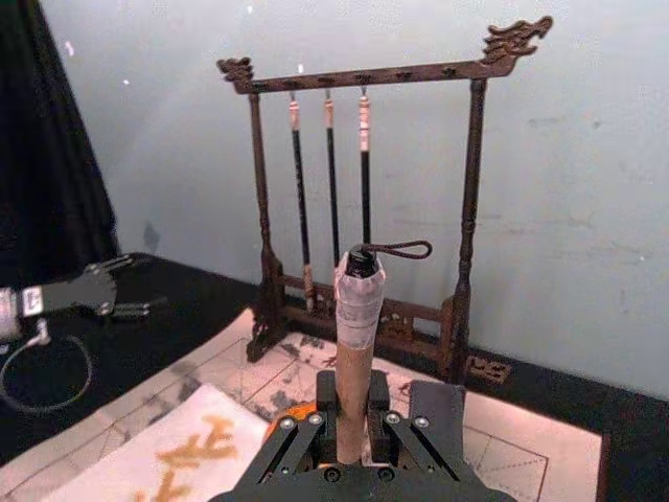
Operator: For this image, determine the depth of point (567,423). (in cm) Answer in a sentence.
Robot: The camera is separated from point (567,423) by 41.0 cm.
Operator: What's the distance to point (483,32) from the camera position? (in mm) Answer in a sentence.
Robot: In camera coordinates, point (483,32) has a depth of 422 mm.
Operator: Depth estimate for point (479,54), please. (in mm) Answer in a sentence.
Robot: Relative to the camera, point (479,54) sits at a depth of 432 mm.
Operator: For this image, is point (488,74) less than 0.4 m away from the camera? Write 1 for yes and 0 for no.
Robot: 1
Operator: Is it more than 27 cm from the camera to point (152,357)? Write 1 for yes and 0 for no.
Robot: 1
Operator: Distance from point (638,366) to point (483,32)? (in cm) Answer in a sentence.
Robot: The distance of point (483,32) from point (638,366) is about 39.5 cm.
